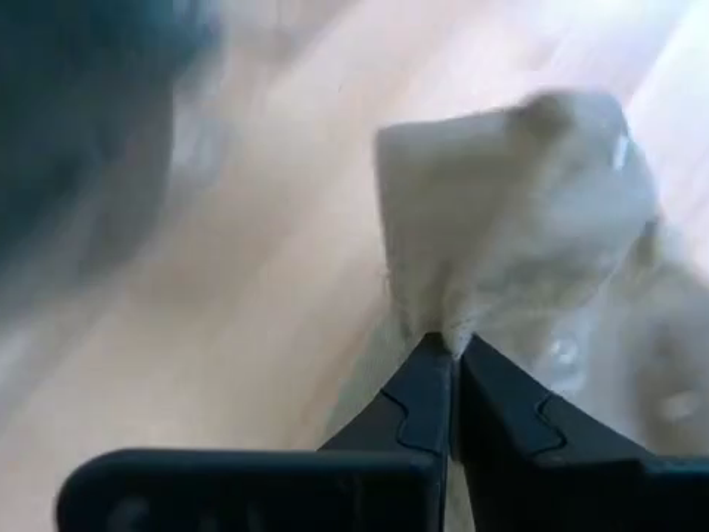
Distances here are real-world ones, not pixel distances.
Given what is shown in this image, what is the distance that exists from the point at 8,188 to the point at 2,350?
63mm

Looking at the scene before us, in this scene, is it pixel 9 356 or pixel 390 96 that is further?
pixel 390 96

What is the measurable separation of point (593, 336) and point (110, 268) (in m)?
0.21

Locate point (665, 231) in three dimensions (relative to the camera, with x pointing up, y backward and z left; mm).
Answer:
(18, -230, -158)

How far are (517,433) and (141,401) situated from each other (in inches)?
6.81

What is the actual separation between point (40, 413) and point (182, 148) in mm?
117

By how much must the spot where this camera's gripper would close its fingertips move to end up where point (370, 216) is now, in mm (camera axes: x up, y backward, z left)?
(42, -106, 11)

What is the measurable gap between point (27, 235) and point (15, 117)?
0.05 m

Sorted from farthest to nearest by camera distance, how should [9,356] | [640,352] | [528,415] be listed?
[640,352], [9,356], [528,415]

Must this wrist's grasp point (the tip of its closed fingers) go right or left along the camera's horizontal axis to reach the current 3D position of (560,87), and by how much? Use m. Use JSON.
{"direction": "right", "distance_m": 0.087}

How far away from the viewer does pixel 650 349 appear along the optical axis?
216mm

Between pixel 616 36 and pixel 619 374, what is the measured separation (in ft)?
0.58

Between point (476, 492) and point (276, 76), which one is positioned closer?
point (476, 492)

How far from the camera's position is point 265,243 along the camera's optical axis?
208mm

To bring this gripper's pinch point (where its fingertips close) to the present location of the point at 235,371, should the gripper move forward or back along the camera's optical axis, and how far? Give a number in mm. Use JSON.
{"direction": "forward", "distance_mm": 91}

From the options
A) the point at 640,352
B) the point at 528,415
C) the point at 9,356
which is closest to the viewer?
the point at 528,415

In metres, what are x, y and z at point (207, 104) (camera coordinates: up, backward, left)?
(0.070, -0.213, 0.063)

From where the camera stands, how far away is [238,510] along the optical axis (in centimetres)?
3.5

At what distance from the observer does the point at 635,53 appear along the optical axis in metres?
0.24

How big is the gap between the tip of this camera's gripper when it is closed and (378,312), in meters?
0.10

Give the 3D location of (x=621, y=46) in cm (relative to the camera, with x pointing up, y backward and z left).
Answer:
(11.7, -24.4, -14.2)

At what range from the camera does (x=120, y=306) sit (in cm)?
19.8

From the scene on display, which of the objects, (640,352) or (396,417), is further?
(640,352)

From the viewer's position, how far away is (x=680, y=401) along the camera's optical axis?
0.21m

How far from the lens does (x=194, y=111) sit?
212mm

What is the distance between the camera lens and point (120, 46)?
0.21 meters

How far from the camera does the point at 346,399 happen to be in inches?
7.97
